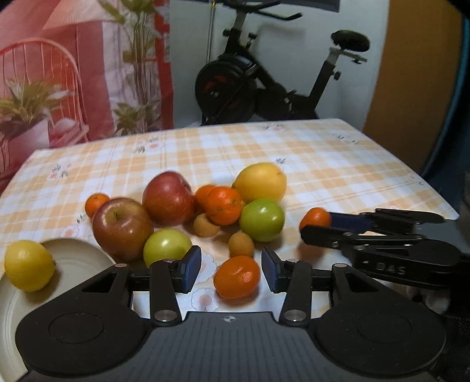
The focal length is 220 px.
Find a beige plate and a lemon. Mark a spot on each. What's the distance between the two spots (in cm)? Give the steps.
Beige plate: at (79, 260), depth: about 19.0 cm
Lemon: at (261, 181), depth: about 24.5 cm
Offset in the image plane: about 21.7 cm
Depth offset = 24.5 - 19.0 = 5.5 cm
Total distance = sqrt(offset in the image plane^2 + depth offset^2) = sqrt(21.7^2 + 5.5^2) = 22.4 cm
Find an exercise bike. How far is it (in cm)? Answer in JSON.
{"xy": [229, 96], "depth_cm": 127.3}
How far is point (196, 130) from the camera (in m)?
0.45
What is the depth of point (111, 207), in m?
0.19
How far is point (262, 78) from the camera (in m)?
1.12
